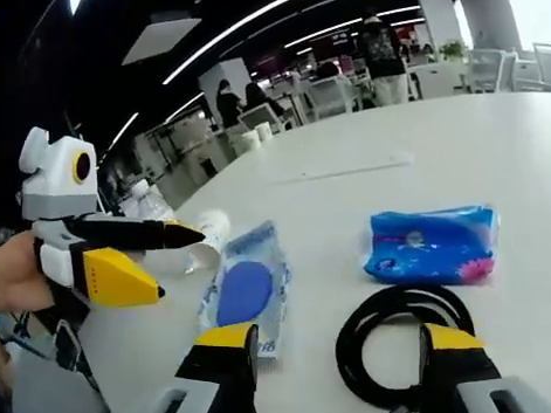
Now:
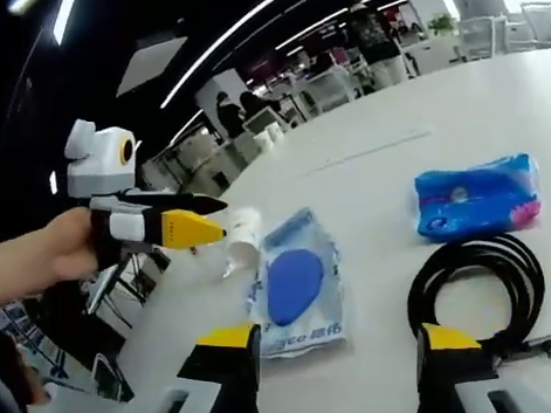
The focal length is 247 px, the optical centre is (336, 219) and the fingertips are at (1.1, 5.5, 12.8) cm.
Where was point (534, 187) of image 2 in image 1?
[491, 243]
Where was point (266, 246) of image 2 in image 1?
[227, 251]
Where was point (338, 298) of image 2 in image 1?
[279, 318]
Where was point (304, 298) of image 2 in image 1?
[250, 311]
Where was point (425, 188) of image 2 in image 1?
[380, 228]
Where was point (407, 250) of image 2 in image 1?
[352, 285]
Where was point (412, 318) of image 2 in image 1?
[339, 353]
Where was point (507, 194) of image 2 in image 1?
[461, 247]
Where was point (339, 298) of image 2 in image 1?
[280, 319]
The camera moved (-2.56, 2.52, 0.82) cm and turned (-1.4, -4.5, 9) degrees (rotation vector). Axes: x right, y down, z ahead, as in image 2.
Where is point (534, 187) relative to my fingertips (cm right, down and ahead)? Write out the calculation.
Same point in image 1: (491, 243)
Lens distortion: too large to triangulate
Depth ≈ 18.2 cm
Right of the camera ≈ 19.3 cm
Down from the camera ≈ -3.1 cm
From the fingertips = (right, down, depth) − fingertips = (19.3, -3.1, 18.2) − (1.1, 5.5, 12.8) = (18.2, -8.6, 5.4) cm
Would closing now pinch that exact spot? no
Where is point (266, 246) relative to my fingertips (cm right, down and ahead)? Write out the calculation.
Same point in image 1: (227, 251)
Lens distortion: too large to triangulate
Depth ≈ 36.0 cm
Right of the camera ≈ -10.5 cm
Down from the camera ≈ 4.0 cm
From the fingertips = (right, down, depth) − fingertips = (-10.5, 4.0, 36.0) − (1.1, 5.5, 12.8) = (-11.6, -1.5, 23.2) cm
Would closing now pinch that exact spot? no
